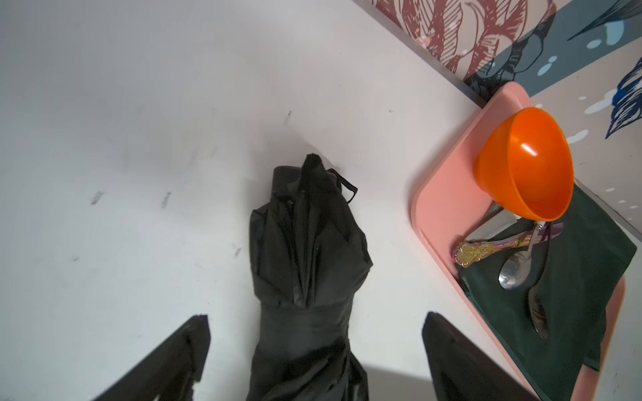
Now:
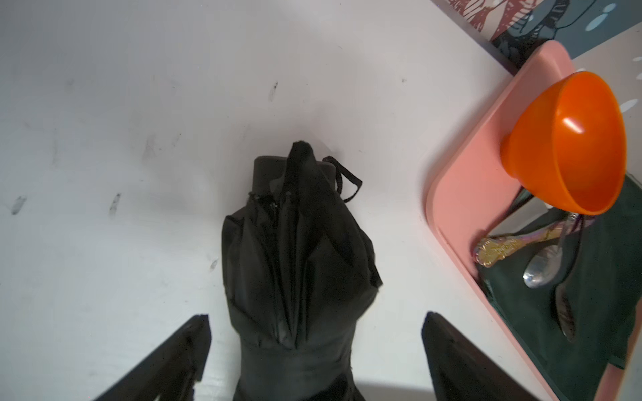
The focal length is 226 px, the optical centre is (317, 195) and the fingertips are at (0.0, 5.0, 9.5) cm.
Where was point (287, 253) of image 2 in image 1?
[301, 235]
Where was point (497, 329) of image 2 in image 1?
[476, 324]
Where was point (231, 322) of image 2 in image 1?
[255, 292]
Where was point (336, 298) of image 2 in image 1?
[337, 270]
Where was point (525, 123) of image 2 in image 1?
[488, 146]
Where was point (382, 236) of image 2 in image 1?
[374, 236]
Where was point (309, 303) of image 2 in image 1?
[317, 273]
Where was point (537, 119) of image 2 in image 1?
[498, 144]
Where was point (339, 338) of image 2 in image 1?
[340, 304]
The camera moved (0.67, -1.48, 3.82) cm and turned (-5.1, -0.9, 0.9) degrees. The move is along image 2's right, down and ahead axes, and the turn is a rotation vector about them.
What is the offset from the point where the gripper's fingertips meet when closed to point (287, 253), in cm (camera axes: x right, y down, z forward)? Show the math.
Match in image 1: (301, 235)
Lens distortion: small
With the camera's turn undone = (301, 235) rotated by (5.1, 0.9, -0.9) degrees = (305, 215)
Parallax in y = 215 - 253 = -38 px
Pixels from centre = 215 - 195 = 20 px
Depth = (focal length × move down - pixels from centre × move ahead) / parallax = (226 × (-1.48) - 20 × 3.82) / (-38) = (-334.48 - 76.4) / (-38) = -410.88 / (-38) = 10.8 cm
Right of the camera ≈ -1.4 cm
Down from the camera ≈ 2.6 cm
Offset = (right, down, depth) - fingertips = (-1.4, 2.6, 10.8) - (0.0, 5.0, 9.5) = (-1.4, -2.4, 1.3) cm
Would the fingertips close on that exact spot? no
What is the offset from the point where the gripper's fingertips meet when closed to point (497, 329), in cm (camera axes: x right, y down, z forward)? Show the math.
Match in image 1: (476, 324)
Lens distortion: small
With the camera's turn undone = (476, 324) rotated by (5.1, 0.9, -0.9) degrees = (476, 297)
Parallax in y = 297 - 329 = -32 px
Pixels from centre = 297 - 195 = 102 px
Depth = (focal length × move down - pixels from centre × move ahead) / parallax = (226 × (-1.48) - 102 × 3.82) / (-32) = (-334.48 - 389.64) / (-32) = -724.12 / (-32) = 22.6 cm
Right of the camera ≈ 18.1 cm
Down from the camera ≈ 12.6 cm
Offset = (right, down, depth) - fingertips = (18.1, 12.6, 22.6) - (0.0, 5.0, 9.5) = (18.1, 7.6, 13.1) cm
Would the fingertips close on that exact spot? no
